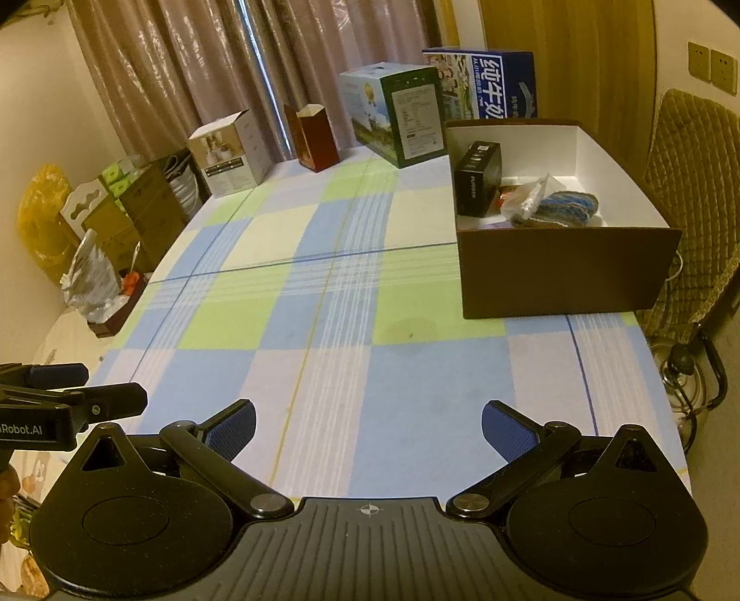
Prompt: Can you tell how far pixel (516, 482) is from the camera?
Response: Roughly 6.2 centimetres from the viewpoint.

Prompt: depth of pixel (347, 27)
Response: Roughly 107.4 centimetres from the viewpoint.

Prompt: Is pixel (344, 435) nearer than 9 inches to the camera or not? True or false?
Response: False.

